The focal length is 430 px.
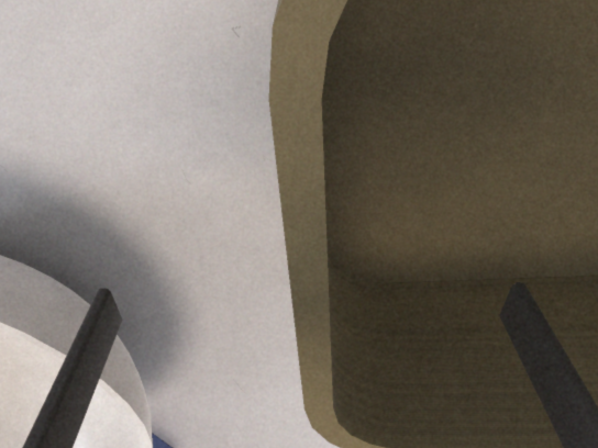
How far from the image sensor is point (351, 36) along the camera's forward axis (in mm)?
124

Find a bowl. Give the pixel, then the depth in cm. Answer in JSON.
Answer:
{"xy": [15, 373], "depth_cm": 23.3}

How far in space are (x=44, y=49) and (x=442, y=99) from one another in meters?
0.127

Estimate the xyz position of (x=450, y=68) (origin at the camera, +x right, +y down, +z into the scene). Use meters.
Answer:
(0.046, -0.047, 0.130)

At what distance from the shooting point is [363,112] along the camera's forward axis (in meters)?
0.139

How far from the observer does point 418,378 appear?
152 millimetres

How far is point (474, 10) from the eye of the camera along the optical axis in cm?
12.0

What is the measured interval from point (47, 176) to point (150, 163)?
0.041 m

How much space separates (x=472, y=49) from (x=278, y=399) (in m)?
0.211

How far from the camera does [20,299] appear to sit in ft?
0.449

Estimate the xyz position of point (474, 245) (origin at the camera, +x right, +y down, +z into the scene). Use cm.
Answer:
(7.0, 0.9, 17.5)

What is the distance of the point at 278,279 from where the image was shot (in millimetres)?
192

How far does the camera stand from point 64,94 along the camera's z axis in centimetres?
13.8

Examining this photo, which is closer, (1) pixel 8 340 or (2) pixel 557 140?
(2) pixel 557 140

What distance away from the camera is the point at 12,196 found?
0.164 metres

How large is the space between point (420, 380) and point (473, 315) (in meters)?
0.038
